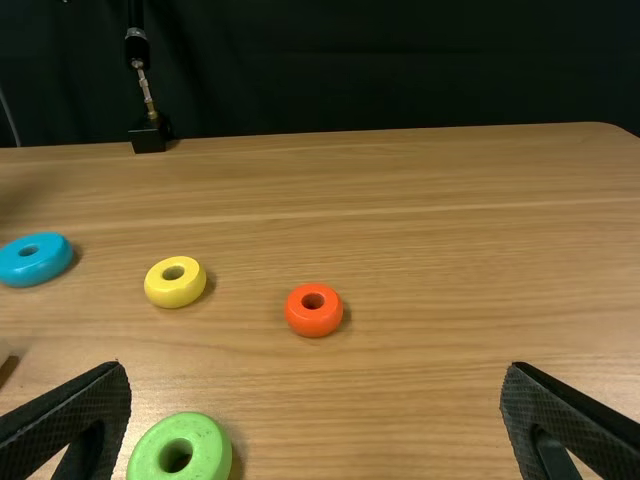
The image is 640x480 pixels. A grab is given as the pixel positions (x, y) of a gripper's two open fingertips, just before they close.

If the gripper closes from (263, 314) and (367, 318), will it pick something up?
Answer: Yes

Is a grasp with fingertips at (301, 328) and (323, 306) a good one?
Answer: No

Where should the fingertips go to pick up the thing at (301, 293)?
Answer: [[271, 319], [357, 314]]

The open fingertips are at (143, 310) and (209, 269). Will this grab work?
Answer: Yes

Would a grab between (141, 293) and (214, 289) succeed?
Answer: Yes

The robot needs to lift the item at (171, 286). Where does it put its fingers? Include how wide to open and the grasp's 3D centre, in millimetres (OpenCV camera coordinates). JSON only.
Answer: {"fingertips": [[135, 302], [218, 274]], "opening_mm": 70, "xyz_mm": [-114, 39, 326]}

